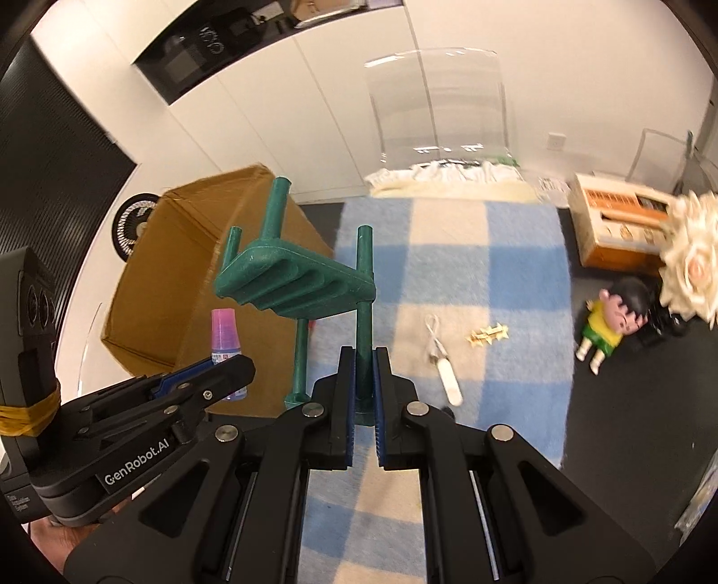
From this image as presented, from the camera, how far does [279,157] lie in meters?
1.344

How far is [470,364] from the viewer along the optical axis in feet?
1.084

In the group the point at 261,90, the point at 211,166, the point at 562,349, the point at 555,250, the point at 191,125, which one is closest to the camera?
the point at 562,349

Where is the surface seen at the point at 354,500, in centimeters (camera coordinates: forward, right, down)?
(29.1, -0.8, 29.4)

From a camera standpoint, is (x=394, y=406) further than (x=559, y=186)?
No

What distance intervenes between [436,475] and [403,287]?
1.186ft

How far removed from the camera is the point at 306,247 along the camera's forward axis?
0.396 metres

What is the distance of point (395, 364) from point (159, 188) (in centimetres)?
145.6

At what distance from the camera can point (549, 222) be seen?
1.212 ft

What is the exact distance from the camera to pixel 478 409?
0.302 m

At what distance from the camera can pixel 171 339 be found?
436 millimetres

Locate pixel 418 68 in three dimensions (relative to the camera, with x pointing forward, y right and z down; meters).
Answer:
(0.763, 0.213, -0.784)

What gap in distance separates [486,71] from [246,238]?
2.807 ft

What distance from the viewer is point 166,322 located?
425 mm

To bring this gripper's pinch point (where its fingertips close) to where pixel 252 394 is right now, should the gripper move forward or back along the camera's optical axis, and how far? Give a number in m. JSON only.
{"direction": "forward", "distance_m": 0.172}

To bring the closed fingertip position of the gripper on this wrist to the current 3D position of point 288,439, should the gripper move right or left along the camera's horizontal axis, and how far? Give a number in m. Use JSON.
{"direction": "left", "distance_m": 0.021}

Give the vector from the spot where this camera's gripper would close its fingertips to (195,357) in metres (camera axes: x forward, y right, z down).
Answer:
(0.092, -0.156, 0.032)

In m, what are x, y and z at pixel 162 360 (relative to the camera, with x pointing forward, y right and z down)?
(0.412, -0.374, 0.145)

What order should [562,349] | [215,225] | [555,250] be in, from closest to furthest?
[562,349] → [555,250] → [215,225]

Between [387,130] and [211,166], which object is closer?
[387,130]

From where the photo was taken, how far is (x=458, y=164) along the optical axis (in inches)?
33.45

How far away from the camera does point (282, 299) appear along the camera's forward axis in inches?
4.68

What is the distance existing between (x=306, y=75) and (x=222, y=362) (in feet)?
3.781

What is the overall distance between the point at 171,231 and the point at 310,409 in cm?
50.3

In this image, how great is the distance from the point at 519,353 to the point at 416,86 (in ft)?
3.275

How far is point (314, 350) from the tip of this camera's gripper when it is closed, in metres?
0.295

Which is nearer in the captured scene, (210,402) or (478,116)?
(210,402)
